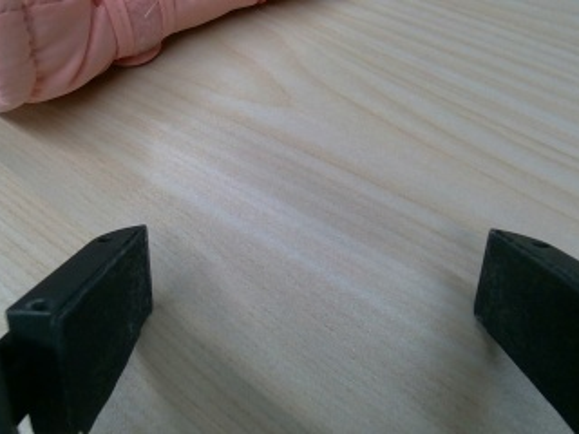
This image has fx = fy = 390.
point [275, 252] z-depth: 11.0 centimeters
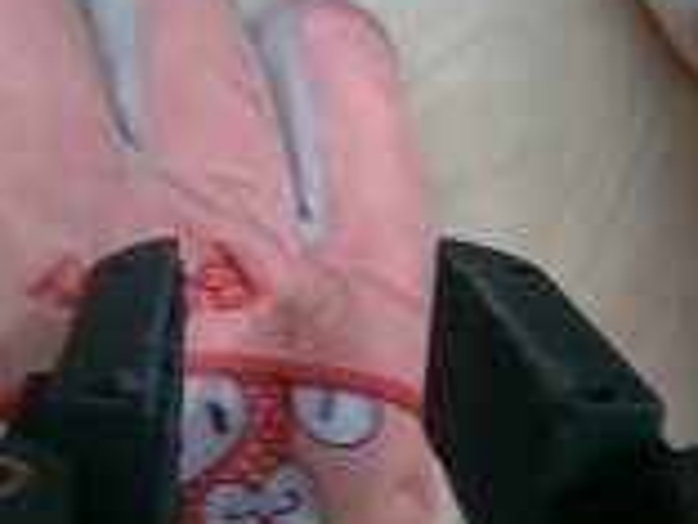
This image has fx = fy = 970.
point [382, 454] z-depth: 12.8 centimeters
